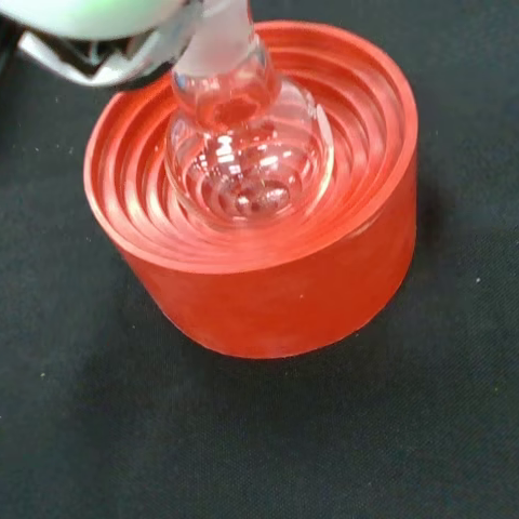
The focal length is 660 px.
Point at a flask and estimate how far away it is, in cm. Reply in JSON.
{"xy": [248, 151], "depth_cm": 18.3}
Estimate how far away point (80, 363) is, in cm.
21.1
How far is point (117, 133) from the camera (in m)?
0.199
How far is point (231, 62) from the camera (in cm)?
16.1
